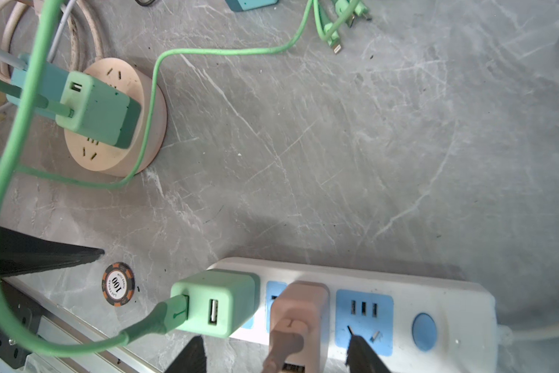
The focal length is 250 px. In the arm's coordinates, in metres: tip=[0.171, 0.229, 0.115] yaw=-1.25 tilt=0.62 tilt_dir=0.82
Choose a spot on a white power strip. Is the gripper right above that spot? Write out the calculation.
White power strip: at (442, 325)
Spot straight below the gripper: (290, 322)
Error right in the picture ≈ 0.077 m
Error up in the picture ≈ -0.011 m
Picture right, in the arm's axes = (cos(yaw), sin(yaw)) = (cos(-1.25), sin(-1.25)) = (0.315, -0.949)
Picture up, in the arm's axes = (-sin(yaw), cos(yaw)) = (0.949, 0.315)
Move = error right * picture right + error up * picture up = 0.077 * (0.315, -0.949) + (-0.011) * (0.949, 0.315) = (0.014, -0.077) m
Goal = tip + move = (0.171, 0.229) + (0.014, -0.077) = (0.185, 0.152) m
Distance to move = sqrt(0.014^2 + (-0.077)^2) = 0.078 m
Lined up (within 0.02 m)? 0.078 >= 0.02, so no
